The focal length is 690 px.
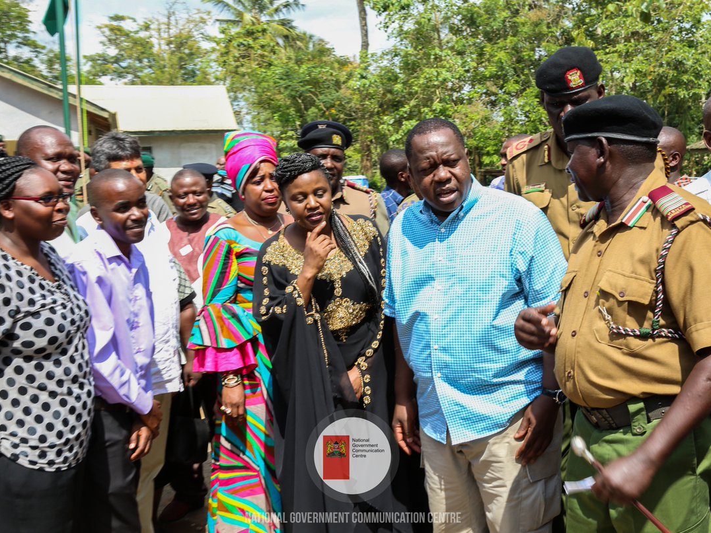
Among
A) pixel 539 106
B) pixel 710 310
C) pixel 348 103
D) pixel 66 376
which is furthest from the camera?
pixel 348 103

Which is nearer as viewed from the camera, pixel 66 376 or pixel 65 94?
pixel 66 376

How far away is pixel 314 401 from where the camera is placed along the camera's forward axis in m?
3.34

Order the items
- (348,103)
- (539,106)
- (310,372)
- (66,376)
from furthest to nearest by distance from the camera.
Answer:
(348,103), (539,106), (310,372), (66,376)

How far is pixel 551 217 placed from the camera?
11.9 feet

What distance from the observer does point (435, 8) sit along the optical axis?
16.2 m

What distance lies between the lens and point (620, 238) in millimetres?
2273

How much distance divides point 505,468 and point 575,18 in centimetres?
1593

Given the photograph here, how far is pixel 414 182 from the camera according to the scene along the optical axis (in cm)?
311

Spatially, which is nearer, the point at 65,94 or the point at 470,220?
the point at 470,220

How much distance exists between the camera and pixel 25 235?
2778 mm

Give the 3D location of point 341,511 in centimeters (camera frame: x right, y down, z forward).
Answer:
(-7, 120, 338)

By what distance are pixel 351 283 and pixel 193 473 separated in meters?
2.05

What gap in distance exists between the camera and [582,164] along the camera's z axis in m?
2.30

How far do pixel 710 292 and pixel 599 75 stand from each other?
1.88m

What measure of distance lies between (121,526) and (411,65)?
14.4m

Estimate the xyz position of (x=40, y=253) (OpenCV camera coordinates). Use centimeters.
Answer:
(-132, -6, 290)

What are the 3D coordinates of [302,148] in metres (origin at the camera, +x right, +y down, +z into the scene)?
(-0.39, -0.88, 5.13)

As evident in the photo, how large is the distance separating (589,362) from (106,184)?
2.35 meters

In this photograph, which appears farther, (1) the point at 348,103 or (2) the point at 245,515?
(1) the point at 348,103

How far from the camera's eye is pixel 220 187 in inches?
309

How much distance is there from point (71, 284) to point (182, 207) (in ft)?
9.33

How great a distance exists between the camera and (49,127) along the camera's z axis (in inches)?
159
